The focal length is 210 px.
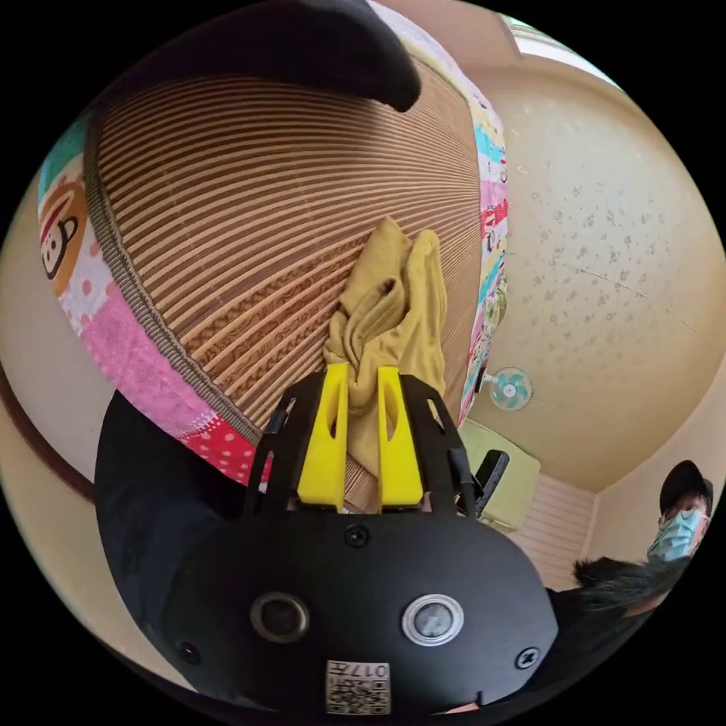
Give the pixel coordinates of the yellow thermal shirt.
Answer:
[393,318]

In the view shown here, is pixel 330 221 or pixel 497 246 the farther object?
pixel 497 246

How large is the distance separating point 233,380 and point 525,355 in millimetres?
2121

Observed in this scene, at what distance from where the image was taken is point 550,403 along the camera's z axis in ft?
5.498

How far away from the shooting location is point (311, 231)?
0.180 m

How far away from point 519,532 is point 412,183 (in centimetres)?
329.4

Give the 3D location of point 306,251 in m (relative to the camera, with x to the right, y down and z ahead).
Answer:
(-0.060, -0.117, 0.186)

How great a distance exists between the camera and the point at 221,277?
0.134 m

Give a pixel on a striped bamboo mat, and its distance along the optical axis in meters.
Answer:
(249, 212), 0.128 meters

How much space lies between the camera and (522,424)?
203.1 cm

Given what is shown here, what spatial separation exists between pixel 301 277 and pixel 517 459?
2.942 m

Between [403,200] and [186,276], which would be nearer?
[186,276]

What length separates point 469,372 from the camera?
1239mm

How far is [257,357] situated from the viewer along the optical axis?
0.184m

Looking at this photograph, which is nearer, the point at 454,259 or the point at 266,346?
the point at 266,346

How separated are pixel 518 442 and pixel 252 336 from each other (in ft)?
9.845

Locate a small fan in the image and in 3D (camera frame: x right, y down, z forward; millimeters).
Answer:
[510,388], at (1226, 150, 1579)

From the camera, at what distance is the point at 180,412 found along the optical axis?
0.457 ft

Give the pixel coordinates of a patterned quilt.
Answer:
(128, 340)

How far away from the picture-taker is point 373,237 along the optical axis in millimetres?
231

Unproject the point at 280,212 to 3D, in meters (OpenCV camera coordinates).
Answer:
(-0.077, -0.140, 0.147)
